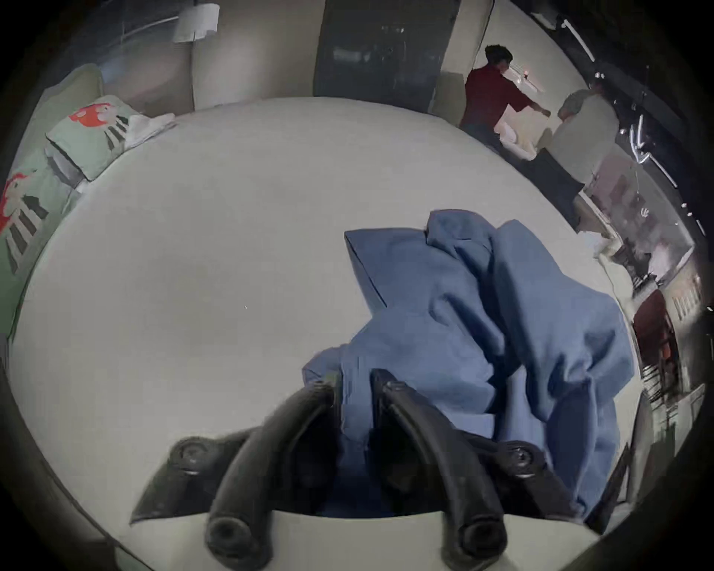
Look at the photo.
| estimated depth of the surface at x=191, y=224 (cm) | 16 |
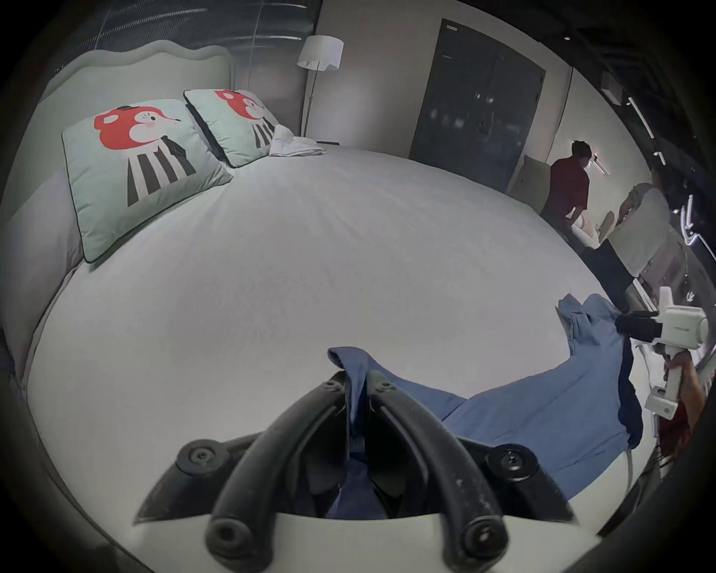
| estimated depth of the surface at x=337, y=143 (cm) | 135 |
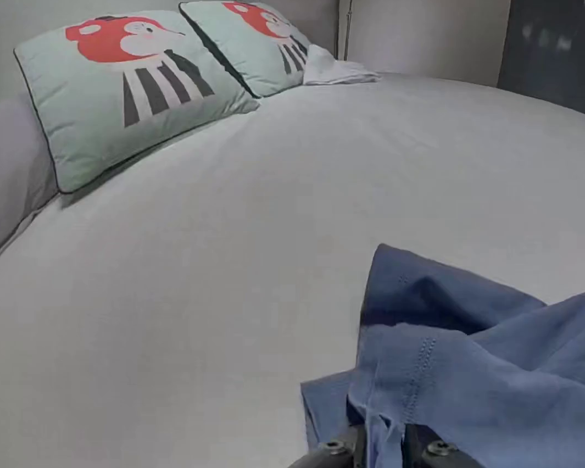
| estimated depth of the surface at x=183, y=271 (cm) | 22 |
